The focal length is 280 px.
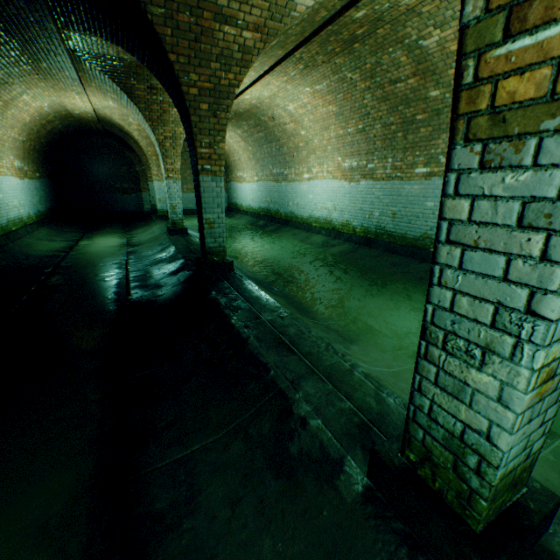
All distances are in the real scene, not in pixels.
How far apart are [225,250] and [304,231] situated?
19.6 feet

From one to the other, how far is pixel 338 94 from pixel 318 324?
6.51 m

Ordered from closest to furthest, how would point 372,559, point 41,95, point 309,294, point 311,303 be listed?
point 372,559, point 311,303, point 309,294, point 41,95

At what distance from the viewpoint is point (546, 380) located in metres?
1.03

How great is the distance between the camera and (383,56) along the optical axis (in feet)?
18.5

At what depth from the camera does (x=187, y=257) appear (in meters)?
6.74

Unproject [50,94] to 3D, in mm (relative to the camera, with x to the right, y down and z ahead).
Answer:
(-7235, -5830, 8820)

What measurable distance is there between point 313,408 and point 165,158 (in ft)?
30.0

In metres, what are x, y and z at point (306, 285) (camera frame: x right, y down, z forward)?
(0.61, 0.13, 6.35)

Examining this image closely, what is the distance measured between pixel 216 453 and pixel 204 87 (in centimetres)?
492

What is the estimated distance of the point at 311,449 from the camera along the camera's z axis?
190 centimetres

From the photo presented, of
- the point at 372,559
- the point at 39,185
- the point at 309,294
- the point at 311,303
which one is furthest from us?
the point at 39,185

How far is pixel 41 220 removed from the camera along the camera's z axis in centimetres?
1145

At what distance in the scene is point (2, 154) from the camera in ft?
28.7

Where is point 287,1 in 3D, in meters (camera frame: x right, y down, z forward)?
(0.10, -3.81, 3.82)

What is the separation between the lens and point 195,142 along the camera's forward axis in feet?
15.4

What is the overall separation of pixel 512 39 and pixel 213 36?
14.5 feet

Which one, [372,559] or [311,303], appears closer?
[372,559]

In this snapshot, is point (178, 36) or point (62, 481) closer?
point (62, 481)

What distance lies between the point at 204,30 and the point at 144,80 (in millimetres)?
4384

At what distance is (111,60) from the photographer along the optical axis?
6.40 metres

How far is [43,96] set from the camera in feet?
28.8

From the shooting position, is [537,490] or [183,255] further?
[183,255]
